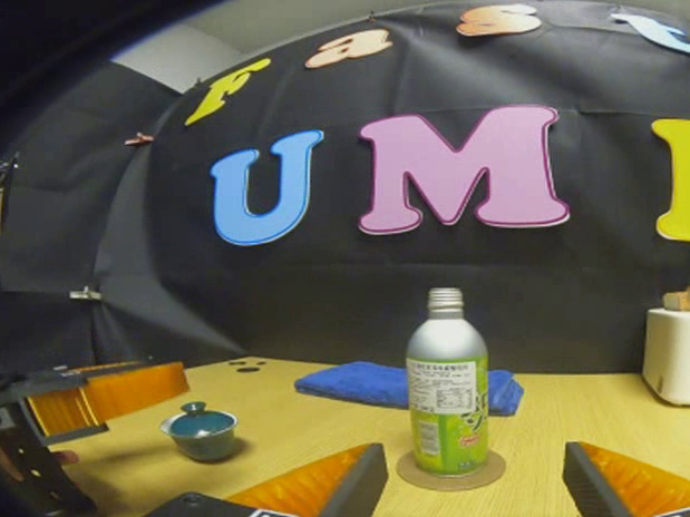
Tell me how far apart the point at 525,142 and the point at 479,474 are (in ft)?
1.887

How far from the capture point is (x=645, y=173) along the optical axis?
1.387 ft

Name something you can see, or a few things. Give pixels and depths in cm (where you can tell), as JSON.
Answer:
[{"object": "water bottle", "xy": [447, 384]}, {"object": "round coaster", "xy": [450, 481], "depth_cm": 23.2}]

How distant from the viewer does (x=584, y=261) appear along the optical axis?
48.8cm

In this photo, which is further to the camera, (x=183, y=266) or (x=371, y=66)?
(x=183, y=266)

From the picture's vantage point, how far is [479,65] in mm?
581

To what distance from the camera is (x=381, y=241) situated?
667 millimetres

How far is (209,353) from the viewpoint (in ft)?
2.957

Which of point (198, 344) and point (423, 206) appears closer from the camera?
point (423, 206)

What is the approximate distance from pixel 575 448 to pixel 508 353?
1.673ft

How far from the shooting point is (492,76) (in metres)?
0.568

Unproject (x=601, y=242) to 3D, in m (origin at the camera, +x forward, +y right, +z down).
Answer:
(0.471, 0.410, -0.048)

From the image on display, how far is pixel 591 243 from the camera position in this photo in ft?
1.576

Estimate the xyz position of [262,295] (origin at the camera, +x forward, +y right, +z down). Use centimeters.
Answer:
(79.9, -19.2, 8.7)

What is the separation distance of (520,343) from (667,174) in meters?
0.448

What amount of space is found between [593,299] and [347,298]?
0.461 meters

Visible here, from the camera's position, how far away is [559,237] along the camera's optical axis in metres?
0.509
